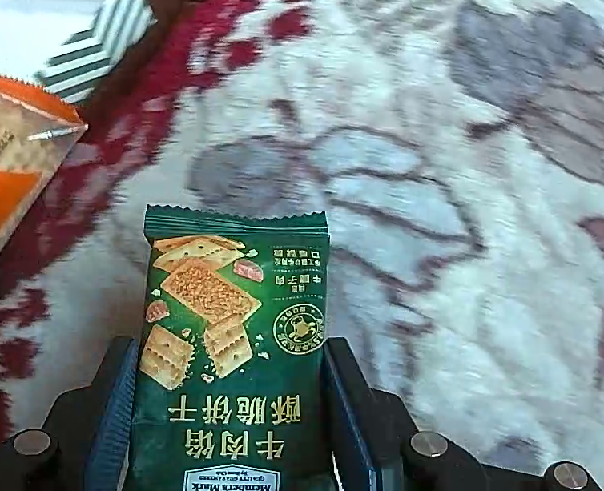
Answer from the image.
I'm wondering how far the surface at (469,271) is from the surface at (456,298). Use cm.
Somewhere around 1.3 centimeters.
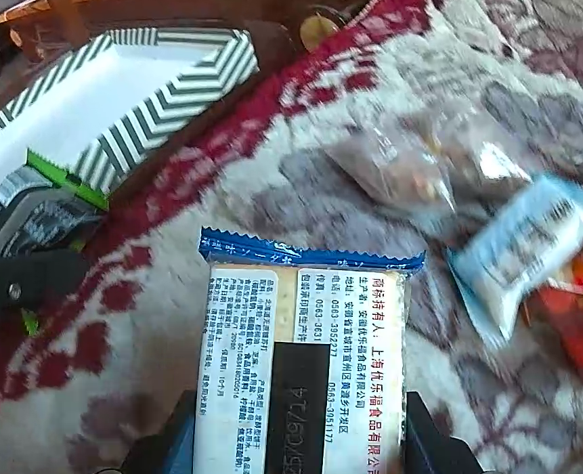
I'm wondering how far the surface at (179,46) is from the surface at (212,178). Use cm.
Somewhere around 18.7 centimeters.
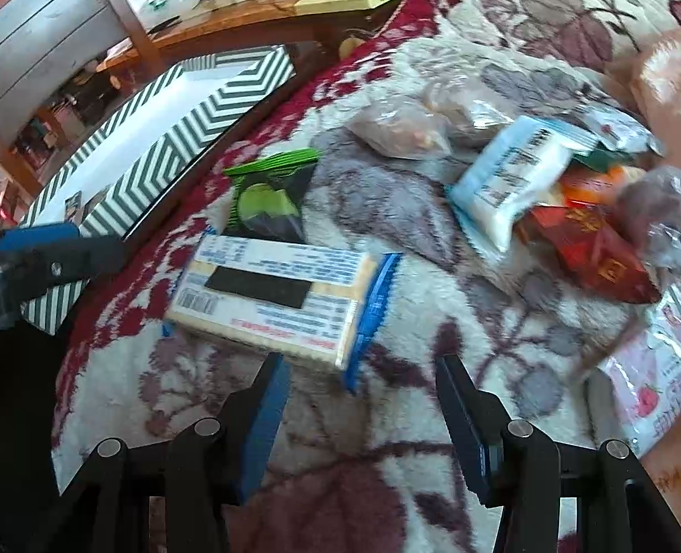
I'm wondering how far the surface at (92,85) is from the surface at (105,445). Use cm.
Somewhere around 278.4 centimeters.
